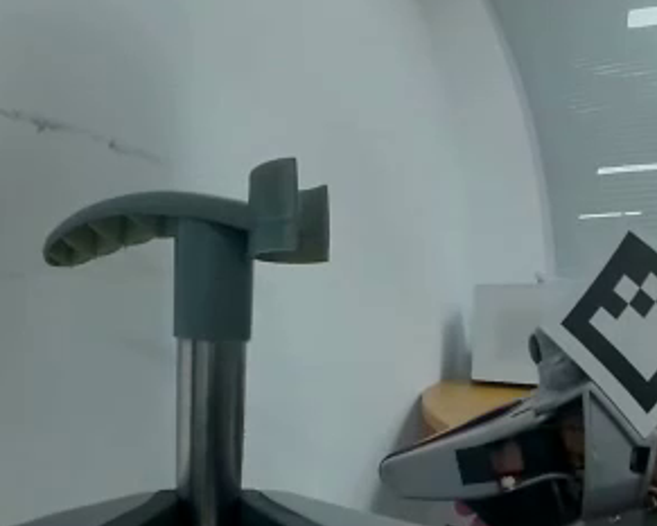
Estimate the distance that separates point 66,520 and the long metal pole at 211,491.
About 4.0 centimeters
Do you think point 351,411 or the long metal pole at 211,491 is closer to the camera?
The long metal pole at 211,491
Depth estimate for point 66,520, please.
About 5.0 centimeters
In this picture, how far from the camera is point 369,504?
About 52.8 centimeters
Please report the distance between the lens and point 177,64.
About 28.0 centimeters
In this picture, how far from the camera is point 25,472?
About 12.6 centimeters
Compute the norm of the vector from point 351,411 to point 369,504.
About 21.7 centimeters
Find the distance between point 454,46 and the camera.
About 137.1 centimeters
